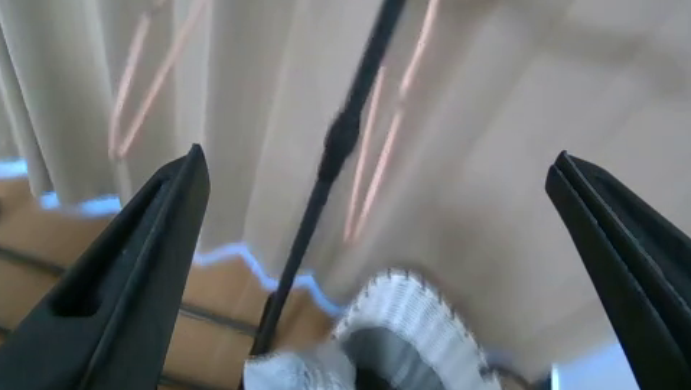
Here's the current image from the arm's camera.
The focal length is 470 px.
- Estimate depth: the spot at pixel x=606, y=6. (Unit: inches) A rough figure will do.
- 23in.
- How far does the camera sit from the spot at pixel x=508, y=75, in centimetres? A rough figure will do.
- 69cm.
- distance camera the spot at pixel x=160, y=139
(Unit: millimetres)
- 901mm.
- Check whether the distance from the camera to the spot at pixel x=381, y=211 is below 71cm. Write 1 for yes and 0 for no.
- 0
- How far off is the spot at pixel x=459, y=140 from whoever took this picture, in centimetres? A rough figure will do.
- 81cm.
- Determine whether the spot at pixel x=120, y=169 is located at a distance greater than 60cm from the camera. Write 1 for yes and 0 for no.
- 1
